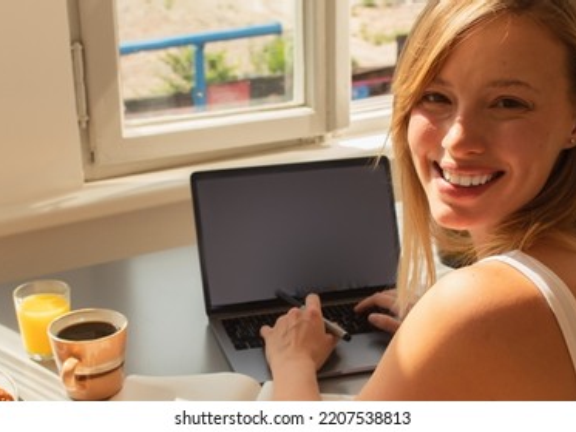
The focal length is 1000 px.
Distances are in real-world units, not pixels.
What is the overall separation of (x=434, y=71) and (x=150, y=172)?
119 centimetres

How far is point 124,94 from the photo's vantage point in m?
1.97

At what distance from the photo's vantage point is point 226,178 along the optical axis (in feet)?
4.38

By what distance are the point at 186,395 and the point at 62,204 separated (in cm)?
78

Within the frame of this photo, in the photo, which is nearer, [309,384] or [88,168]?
[309,384]

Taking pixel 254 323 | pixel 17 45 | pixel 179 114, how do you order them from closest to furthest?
pixel 254 323 < pixel 17 45 < pixel 179 114

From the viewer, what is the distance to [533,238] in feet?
2.90

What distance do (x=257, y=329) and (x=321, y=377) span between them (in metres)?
0.15

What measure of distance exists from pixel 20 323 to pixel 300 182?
41cm

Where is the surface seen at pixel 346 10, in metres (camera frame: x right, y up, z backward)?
(0.13, 0.44, -2.13)

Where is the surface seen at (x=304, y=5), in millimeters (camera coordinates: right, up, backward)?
(36, 446, -2109)

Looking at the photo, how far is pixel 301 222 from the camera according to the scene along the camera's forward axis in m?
1.36

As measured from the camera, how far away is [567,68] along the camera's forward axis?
0.86 metres

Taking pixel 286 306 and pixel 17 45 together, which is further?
pixel 17 45

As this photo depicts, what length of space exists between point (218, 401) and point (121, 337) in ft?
0.43

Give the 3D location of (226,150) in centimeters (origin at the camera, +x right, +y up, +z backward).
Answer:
(-13, 14, -209)

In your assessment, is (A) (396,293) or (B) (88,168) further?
(B) (88,168)

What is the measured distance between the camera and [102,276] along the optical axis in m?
1.47

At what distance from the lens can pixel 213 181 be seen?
1.33m

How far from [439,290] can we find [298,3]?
54.4 inches

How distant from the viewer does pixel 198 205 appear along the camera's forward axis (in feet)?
4.34

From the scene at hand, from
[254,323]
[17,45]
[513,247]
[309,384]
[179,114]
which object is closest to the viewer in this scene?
[513,247]

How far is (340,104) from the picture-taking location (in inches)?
86.1
